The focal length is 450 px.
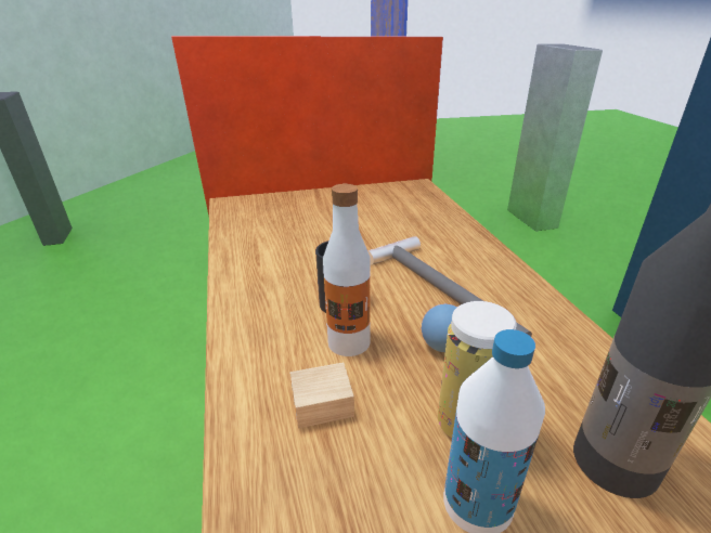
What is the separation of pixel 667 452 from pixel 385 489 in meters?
0.27

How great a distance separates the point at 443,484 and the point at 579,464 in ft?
0.49

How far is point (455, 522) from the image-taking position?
0.41m

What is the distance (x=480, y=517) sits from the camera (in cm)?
38.4

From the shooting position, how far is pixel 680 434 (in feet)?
1.23

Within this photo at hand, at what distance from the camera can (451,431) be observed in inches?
19.01

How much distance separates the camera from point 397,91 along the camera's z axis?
1.11 m

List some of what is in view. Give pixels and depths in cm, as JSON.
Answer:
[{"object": "hammer", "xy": [426, 271], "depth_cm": 76.8}, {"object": "block", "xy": [322, 394], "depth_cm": 51.1}, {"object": "bottle", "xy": [675, 343], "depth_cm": 33.4}]

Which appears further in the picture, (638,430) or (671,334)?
(638,430)

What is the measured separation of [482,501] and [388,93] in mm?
960

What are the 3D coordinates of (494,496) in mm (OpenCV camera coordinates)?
(119, 196, 366)

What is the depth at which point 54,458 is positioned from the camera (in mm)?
1325

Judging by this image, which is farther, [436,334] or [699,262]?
[436,334]

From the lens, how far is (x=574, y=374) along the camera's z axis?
574 millimetres

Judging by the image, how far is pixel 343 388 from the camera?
1.701 feet

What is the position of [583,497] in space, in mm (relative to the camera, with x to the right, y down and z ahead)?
(230, 232, 425)

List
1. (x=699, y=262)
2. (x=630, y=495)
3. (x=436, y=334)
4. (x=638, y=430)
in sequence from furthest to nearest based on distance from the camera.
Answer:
(x=436, y=334)
(x=630, y=495)
(x=638, y=430)
(x=699, y=262)

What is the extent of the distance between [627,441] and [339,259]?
35.4 centimetres
